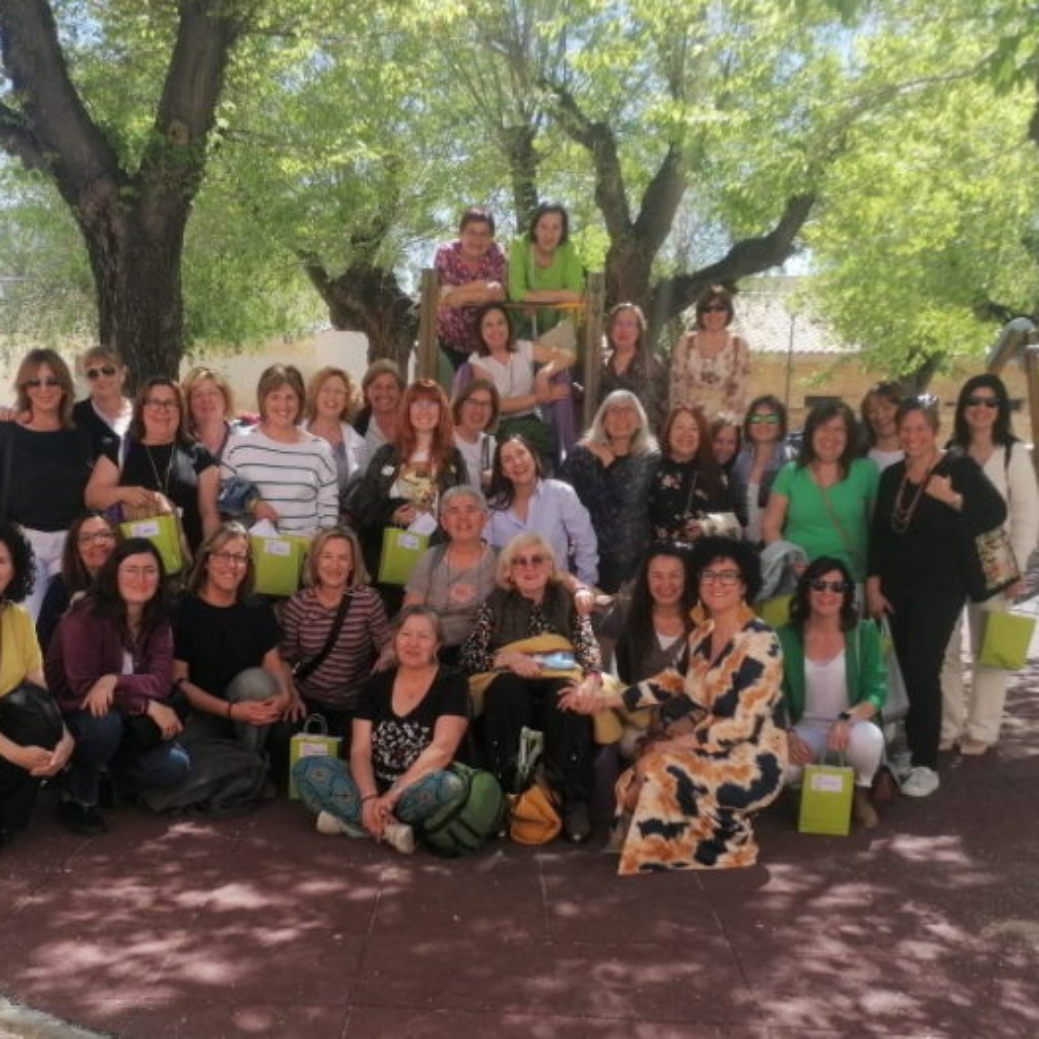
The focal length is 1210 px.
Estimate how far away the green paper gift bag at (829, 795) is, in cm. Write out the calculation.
Opposite edges: (826, 763), (826, 835)
Real size ≈ 29.8 cm
Apparent size = 835 - 763 = 72 px
Distance = focal length · real size / apparent size = 1210 · 29.8 / 72 = 500.8 cm
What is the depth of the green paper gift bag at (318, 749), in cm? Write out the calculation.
Opposite edges: (339, 736), (287, 794)
Real size ≈ 33.1 cm
Apparent size = √((339 - 287)² + (794 - 736)²) = 78 px
Distance = focal length · real size / apparent size = 1210 · 33.1 / 78 = 513.5 cm
